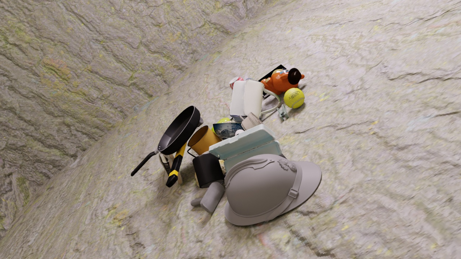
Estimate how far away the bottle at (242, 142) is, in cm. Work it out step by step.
Endpoints: (223, 157), (257, 142)
Real size ≈ 11.9 cm
Size in pixels = √((257 - 223)² + (157 - 142)²) = 37 px
Focal length ≈ 330 px
Depth = focal length × real size / size in pixels = 330 × 11.9 / 37 = 106.1 cm
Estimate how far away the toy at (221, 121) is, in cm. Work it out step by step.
Endpoints: (212, 131), (228, 117)
Real size ≈ 8.2 cm
Size in pixels = √((228 - 212)² + (131 - 117)²) = 21 px
Depth = focal length × real size / size in pixels = 330 × 8.2 / 21 = 128.9 cm
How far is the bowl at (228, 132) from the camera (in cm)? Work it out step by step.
Endpoints: (214, 132), (242, 126)
Real size ≈ 10.0 cm
Size in pixels = √((242 - 214)² + (132 - 126)²) = 29 px
Depth = focal length × real size / size in pixels = 330 × 10.0 / 29 = 113.8 cm
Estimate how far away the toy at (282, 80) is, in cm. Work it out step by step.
Endpoints: (266, 89), (303, 74)
Real size ≈ 14.4 cm
Size in pixels = √((303 - 266)² + (89 - 74)²) = 40 px
Depth = focal length × real size / size in pixels = 330 × 14.4 / 40 = 118.8 cm
